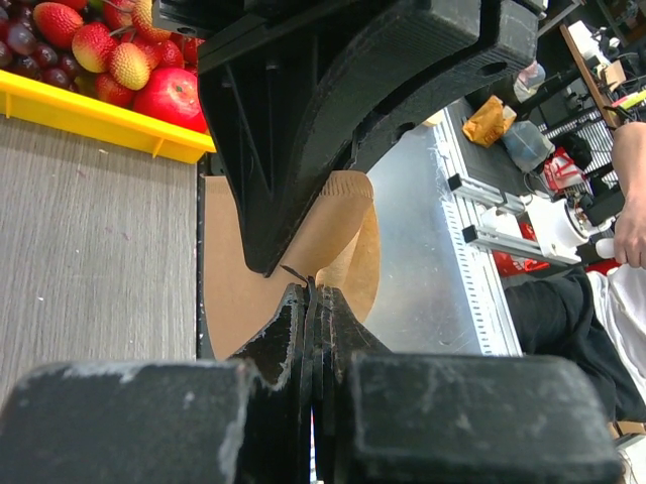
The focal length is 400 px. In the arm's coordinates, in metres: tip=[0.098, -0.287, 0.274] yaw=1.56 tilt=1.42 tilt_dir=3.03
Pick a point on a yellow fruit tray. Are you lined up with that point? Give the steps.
Yellow fruit tray: at (27, 100)
Going straight down, the gripper lands at: (315, 292)
Offset right in the picture ≈ -0.151 m
Offset up in the picture ≈ 0.211 m
Picture right, in the arm's axes = (cos(yaw), sin(yaw)) = (cos(1.56), sin(1.56)) = (0.011, 1.000)
Picture up, in the arm's axes = (-sin(yaw), cos(yaw)) = (-1.000, 0.011)
Move = offset right × picture right + offset up × picture up = -0.151 × (0.011, 1.000) + 0.211 × (-1.000, 0.011) = (-0.213, -0.149) m
Target = tip + move = (0.098, -0.287) + (-0.213, -0.149) = (-0.115, -0.436) m
Length of the move = √((-0.213)² + (-0.149)²) = 0.260 m
Lined up (within 0.02 m)? 0.260 ≥ 0.02, so no
